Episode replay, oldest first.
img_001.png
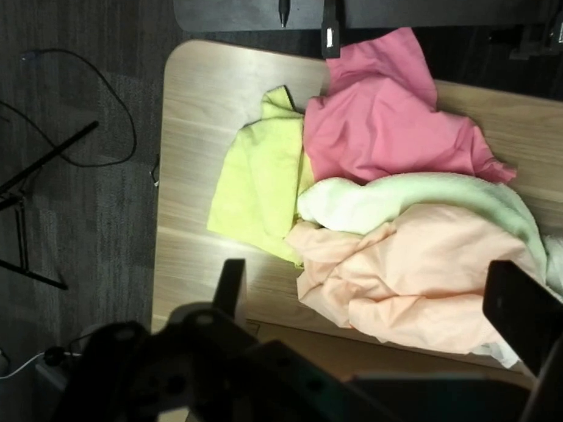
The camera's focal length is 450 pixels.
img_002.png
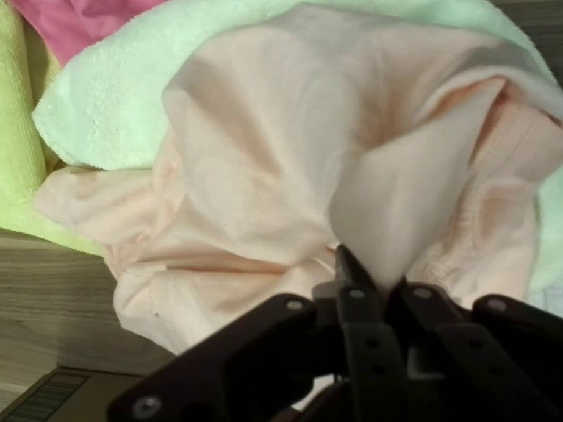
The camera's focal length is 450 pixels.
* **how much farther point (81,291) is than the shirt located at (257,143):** 0.199 m.
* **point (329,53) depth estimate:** 0.185 m.
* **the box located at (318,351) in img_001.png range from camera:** 0.678 m.
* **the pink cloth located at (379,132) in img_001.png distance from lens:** 0.550 m.
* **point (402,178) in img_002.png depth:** 0.158 m.
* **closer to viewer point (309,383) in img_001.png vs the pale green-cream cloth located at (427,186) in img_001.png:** Point (309,383) in img_001.png.
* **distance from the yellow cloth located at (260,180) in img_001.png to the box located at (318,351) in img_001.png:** 0.282 m.
